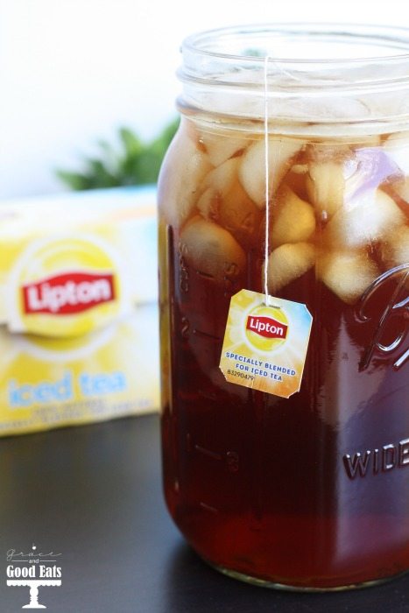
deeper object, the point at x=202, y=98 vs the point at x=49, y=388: The point at x=49, y=388
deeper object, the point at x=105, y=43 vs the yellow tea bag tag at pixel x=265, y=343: The point at x=105, y=43
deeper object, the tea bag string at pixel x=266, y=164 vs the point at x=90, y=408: The point at x=90, y=408
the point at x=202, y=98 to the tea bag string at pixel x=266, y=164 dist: 0.039 m
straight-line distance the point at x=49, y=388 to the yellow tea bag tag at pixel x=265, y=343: 0.181 m
